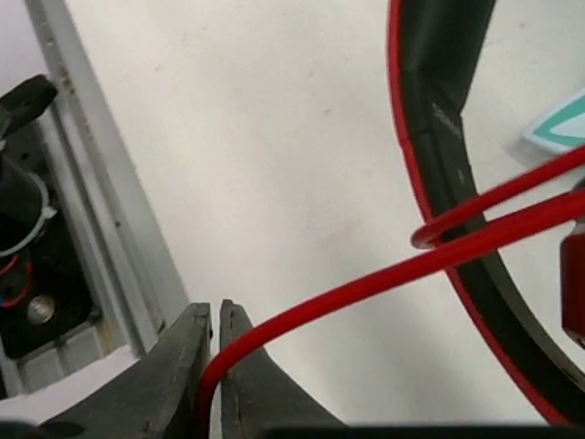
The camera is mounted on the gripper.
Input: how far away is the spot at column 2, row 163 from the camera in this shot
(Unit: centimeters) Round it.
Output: It's 37 centimeters away.
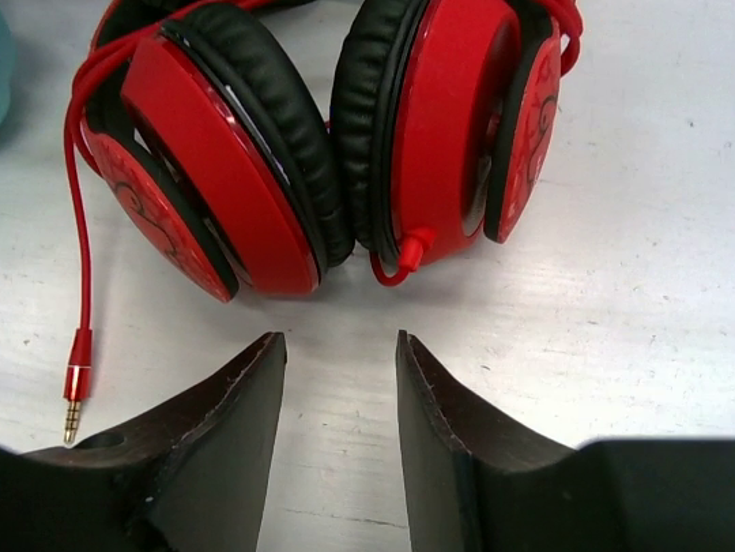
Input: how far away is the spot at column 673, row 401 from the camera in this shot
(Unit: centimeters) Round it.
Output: It's 18 centimeters away.
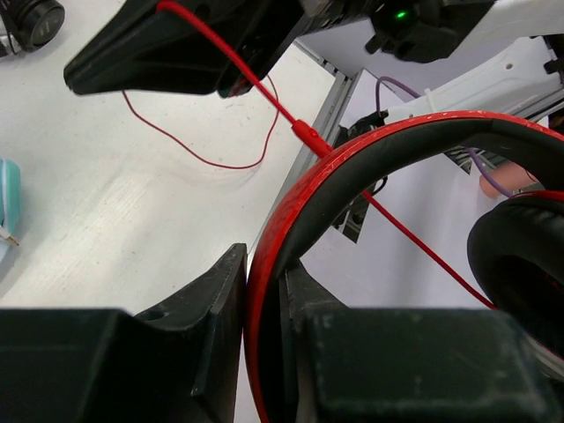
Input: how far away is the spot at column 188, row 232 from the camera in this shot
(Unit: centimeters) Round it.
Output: It's 47 centimeters away.
